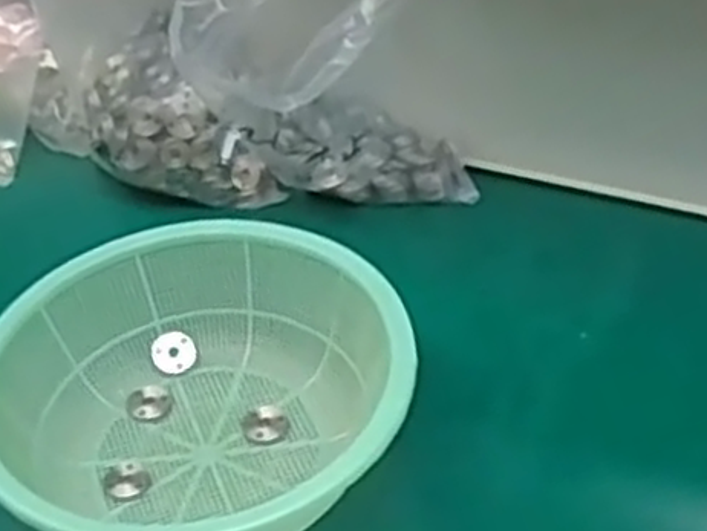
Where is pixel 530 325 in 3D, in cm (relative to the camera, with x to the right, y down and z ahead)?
(8.4, 2.9, 53.7)

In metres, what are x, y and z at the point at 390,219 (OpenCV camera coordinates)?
(0.021, -0.026, 0.624)

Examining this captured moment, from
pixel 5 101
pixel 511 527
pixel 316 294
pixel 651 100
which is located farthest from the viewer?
pixel 5 101

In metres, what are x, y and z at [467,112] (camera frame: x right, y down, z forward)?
(0.062, -0.084, 0.622)

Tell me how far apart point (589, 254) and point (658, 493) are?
5.63 inches

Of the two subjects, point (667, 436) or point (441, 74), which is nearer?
point (667, 436)

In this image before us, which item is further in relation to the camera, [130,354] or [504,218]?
[504,218]

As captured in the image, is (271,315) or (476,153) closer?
(271,315)

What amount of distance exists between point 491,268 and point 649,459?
0.135 meters

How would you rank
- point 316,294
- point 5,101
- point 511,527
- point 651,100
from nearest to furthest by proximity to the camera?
point 511,527 → point 316,294 → point 651,100 → point 5,101

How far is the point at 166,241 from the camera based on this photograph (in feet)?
1.711

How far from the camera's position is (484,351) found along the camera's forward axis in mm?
527

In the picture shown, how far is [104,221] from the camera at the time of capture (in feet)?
2.148

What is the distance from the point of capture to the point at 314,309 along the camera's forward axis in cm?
51.7

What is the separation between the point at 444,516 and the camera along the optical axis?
18.43 inches

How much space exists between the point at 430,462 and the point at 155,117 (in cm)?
25.1

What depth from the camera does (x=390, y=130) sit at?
635 mm

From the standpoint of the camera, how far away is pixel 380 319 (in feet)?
1.554

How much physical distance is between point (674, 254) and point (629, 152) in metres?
0.066

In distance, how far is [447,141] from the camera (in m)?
0.618

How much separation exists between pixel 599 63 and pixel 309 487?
289mm

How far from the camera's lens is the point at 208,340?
541 millimetres

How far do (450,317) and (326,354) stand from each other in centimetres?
6.7
